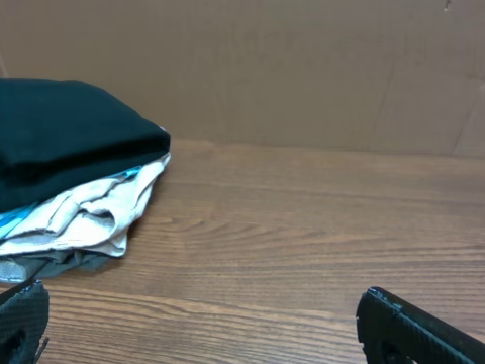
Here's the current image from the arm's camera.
How much further along its pointing direction must the tool tip go to reach the level of the black garment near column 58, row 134 (cm)? Digits only.
Answer:
24.9
The black garment right of the gripper?
Answer:
No.
